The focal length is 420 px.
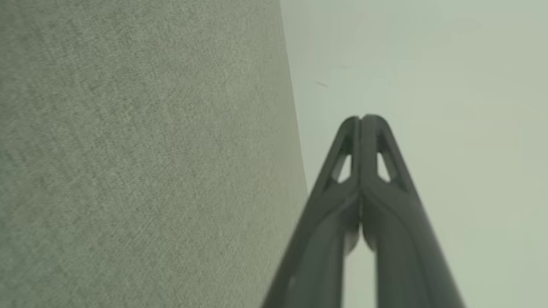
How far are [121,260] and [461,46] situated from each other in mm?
468

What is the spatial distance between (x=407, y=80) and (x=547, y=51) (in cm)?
18.9

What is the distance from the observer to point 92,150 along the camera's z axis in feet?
0.646

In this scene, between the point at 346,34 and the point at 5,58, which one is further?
the point at 346,34

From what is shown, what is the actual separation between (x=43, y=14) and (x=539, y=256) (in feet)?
2.439

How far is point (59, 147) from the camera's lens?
0.181m

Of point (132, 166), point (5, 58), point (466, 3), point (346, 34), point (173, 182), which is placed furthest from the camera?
point (346, 34)

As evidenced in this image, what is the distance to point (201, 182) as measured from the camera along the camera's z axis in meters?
0.287

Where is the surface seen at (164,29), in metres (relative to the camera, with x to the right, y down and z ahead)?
(-0.061, -0.071, 0.242)

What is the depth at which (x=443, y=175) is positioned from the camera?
1.927 feet

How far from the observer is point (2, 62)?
0.156 m

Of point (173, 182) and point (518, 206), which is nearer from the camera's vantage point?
point (173, 182)

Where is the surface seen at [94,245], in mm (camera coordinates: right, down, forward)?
(-78, 40, 203)

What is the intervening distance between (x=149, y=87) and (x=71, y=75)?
0.051 metres

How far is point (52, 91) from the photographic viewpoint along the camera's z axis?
17.6cm

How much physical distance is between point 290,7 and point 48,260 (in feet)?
1.519

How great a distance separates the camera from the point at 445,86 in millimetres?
529

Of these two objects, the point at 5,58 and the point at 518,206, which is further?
the point at 518,206

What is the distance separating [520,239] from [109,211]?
0.636 metres

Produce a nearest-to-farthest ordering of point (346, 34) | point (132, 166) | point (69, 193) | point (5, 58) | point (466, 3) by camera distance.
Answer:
1. point (5, 58)
2. point (69, 193)
3. point (132, 166)
4. point (466, 3)
5. point (346, 34)

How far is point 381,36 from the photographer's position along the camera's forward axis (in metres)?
0.540

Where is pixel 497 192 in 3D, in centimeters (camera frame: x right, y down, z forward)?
(33.8, 6.1, 58.2)

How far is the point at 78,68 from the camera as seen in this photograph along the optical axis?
0.613ft
